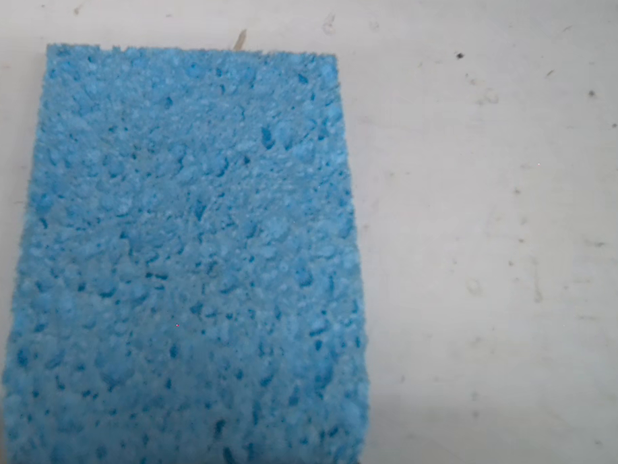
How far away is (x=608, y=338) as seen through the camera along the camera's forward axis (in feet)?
0.45

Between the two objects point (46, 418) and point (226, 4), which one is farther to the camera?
point (226, 4)

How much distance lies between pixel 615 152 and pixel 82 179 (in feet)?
0.49

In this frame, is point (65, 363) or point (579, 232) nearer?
point (65, 363)

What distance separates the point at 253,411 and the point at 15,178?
81 millimetres

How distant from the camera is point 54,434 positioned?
0.08m

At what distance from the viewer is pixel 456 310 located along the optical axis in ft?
0.42

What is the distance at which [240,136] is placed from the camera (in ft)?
0.35

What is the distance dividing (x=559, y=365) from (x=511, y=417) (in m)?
0.02

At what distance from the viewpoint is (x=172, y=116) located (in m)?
0.10

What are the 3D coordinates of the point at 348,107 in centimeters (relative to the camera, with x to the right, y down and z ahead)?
(1.0, -3.4, 13.9)

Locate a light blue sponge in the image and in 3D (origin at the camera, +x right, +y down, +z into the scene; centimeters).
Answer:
(189,257), at (-2.6, 0.5, 9.5)

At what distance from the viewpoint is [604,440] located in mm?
130

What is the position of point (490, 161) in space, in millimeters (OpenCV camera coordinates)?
(47, -19, 146)

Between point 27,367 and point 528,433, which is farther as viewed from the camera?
point 528,433

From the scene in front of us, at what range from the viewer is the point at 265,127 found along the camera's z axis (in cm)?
11.1

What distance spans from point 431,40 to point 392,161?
0.04 metres

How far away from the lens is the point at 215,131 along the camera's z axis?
107 mm
